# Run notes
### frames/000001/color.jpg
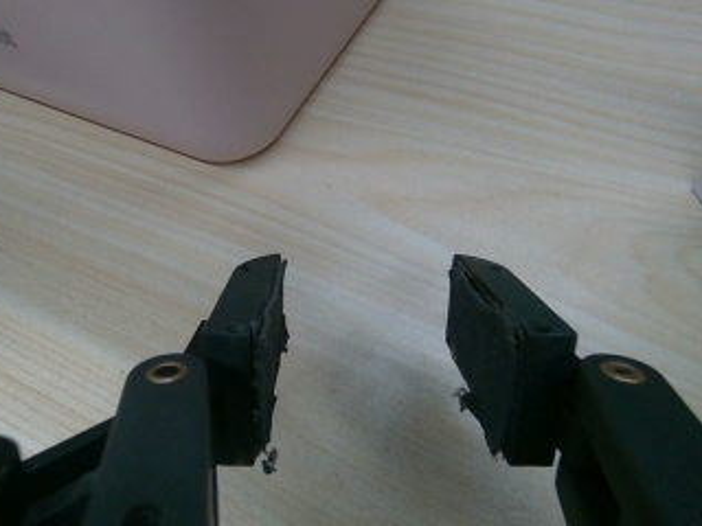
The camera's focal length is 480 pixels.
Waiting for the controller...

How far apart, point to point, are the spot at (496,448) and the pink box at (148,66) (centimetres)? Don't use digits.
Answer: thirteen centimetres
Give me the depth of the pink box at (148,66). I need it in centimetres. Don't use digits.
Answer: thirteen centimetres
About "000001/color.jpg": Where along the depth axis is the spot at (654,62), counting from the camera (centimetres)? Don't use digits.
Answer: eighteen centimetres
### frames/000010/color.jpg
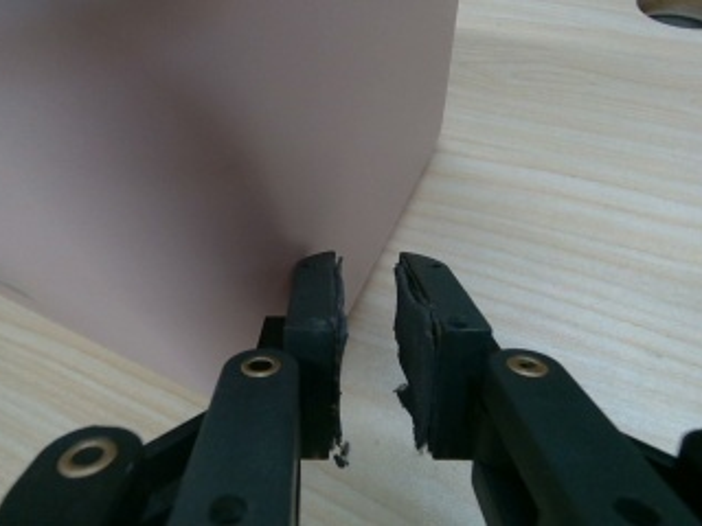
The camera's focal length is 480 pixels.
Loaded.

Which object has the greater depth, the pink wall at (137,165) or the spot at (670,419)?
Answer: the spot at (670,419)
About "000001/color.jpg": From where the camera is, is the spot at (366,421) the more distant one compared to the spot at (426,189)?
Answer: no
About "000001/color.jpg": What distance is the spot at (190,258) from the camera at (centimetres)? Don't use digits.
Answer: fourteen centimetres
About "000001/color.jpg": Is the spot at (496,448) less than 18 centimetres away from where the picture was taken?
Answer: yes
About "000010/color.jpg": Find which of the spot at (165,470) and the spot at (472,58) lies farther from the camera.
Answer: the spot at (472,58)
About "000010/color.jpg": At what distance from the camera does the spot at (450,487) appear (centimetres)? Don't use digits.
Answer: thirteen centimetres
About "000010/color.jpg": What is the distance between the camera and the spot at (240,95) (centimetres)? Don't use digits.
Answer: seven centimetres
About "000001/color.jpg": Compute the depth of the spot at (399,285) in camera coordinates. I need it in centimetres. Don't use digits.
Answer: fourteen centimetres
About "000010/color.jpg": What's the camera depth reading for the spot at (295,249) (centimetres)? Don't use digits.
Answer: nine centimetres
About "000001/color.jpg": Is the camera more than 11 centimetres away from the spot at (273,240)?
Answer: yes
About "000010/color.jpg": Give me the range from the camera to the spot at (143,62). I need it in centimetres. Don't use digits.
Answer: six centimetres
